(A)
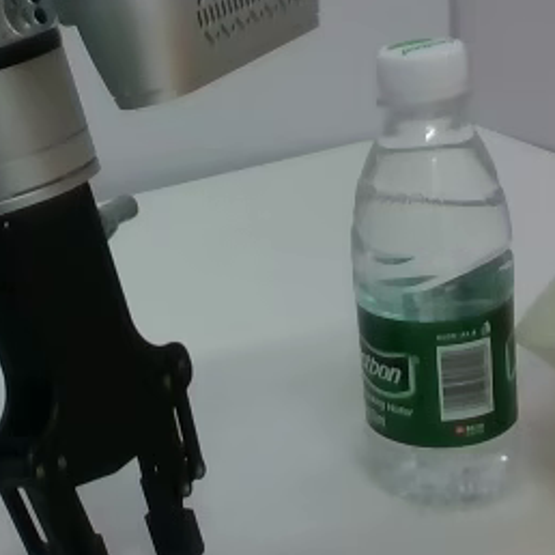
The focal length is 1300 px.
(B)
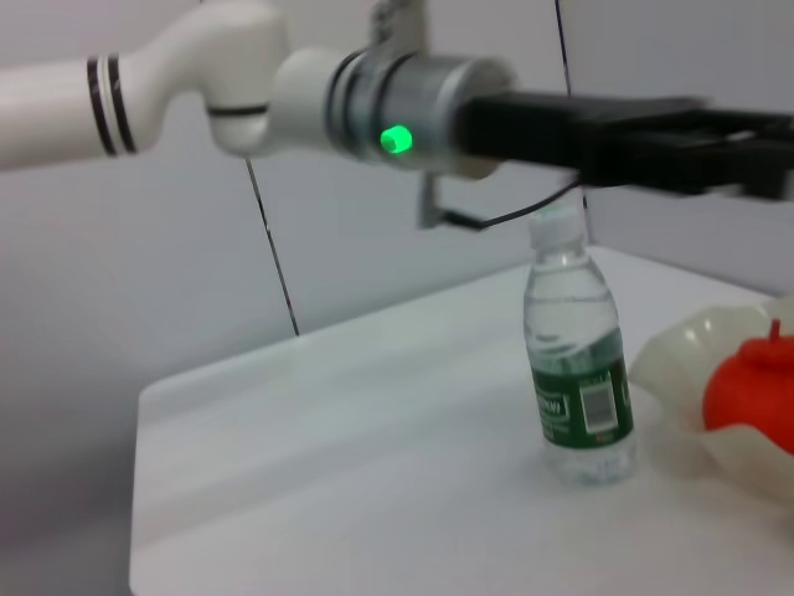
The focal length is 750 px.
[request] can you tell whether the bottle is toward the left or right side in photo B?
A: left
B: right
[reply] B: right
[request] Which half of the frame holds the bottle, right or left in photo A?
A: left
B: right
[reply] B: right
